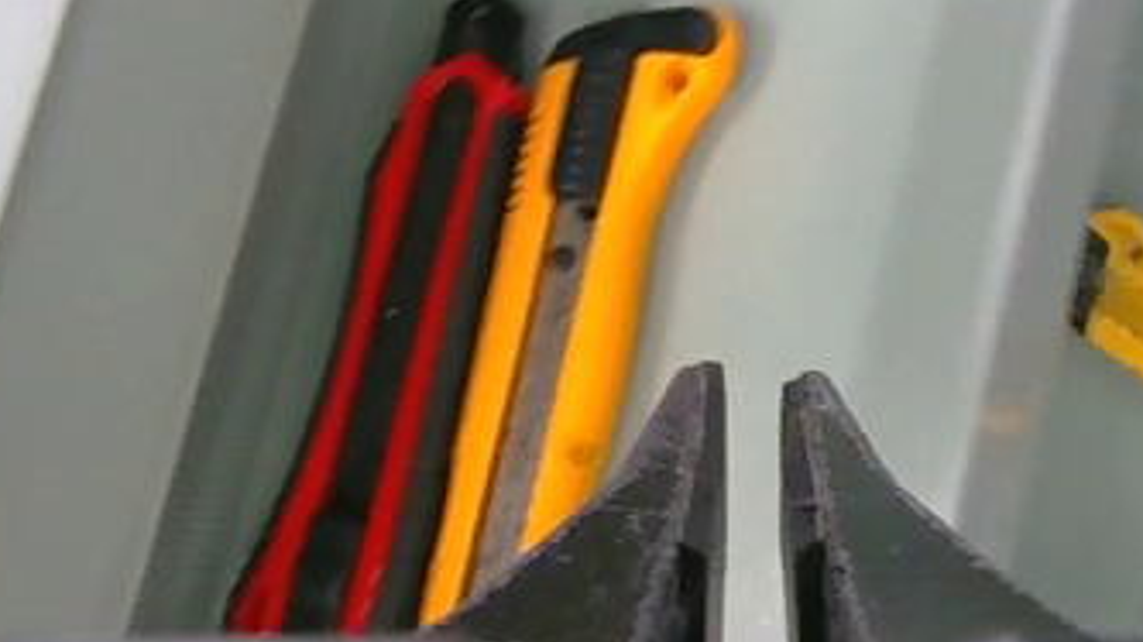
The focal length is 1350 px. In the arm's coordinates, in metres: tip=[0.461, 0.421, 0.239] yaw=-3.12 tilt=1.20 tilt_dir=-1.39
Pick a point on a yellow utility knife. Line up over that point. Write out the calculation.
Yellow utility knife: pixel (633, 84)
Spot straight below the gripper: (1075, 531)
Error right in the image ≈ -0.051 m
Error up in the image ≈ 0.075 m
Image right, in the arm's axes = (cos(yaw), sin(yaw)) = (cos(-3.12), sin(-3.12)) = (-1.000, -0.022)
Image up, in the arm's axes = (-sin(yaw), cos(yaw)) = (0.022, -1.000)
Move = error right × image right + error up × image up = -0.051 × (-1.000, -0.022) + 0.075 × (0.022, -1.000) = (0.053, -0.074) m
Target = tip + move = (0.461, 0.421) + (0.053, -0.074) = (0.514, 0.347) m
Distance to move = √(0.053² + (-0.074)²) = 0.091 m
Already lined up (within 0.02 m)? 0.091 ≥ 0.02, so no
